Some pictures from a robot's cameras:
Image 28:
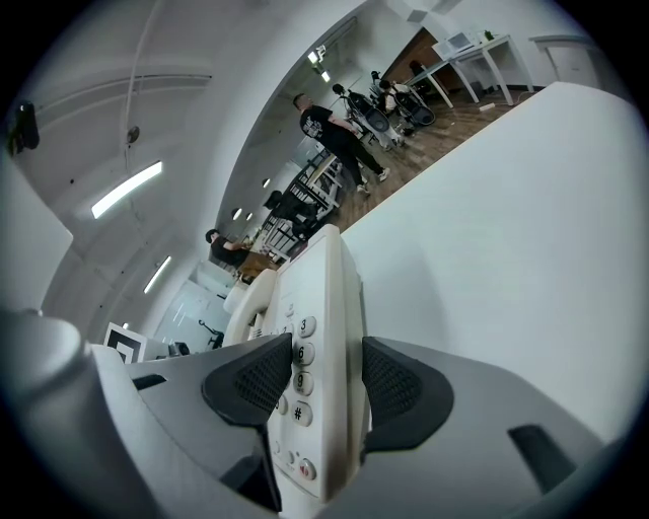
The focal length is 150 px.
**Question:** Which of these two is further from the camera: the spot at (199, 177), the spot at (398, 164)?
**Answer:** spot at (199, 177)

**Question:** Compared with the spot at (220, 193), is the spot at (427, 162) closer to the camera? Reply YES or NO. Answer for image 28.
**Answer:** YES

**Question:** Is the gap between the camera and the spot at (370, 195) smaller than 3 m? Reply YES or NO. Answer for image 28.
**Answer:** YES

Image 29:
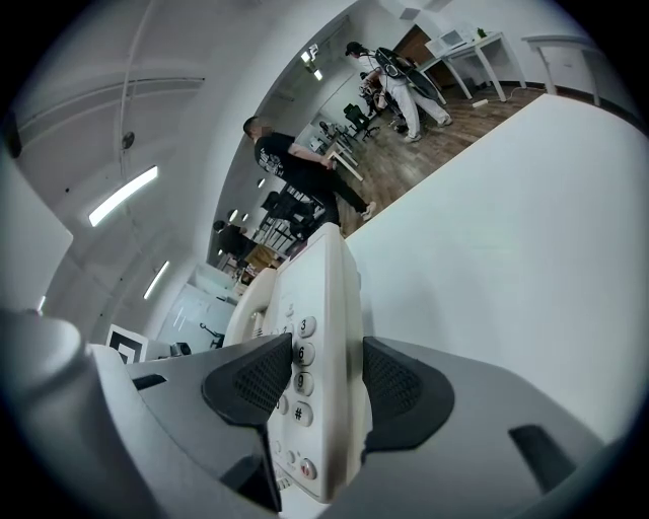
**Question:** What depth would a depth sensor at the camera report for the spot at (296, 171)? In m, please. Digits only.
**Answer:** 1.22

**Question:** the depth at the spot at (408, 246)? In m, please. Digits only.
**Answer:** 0.18

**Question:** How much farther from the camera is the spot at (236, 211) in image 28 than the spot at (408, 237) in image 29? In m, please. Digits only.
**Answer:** 4.69

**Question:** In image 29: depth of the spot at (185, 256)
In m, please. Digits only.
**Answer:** 3.83

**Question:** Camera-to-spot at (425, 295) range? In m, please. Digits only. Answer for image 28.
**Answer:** 0.11

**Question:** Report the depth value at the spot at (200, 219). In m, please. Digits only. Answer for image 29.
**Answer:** 3.21

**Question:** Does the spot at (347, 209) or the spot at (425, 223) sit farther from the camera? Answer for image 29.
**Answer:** spot at (347, 209)

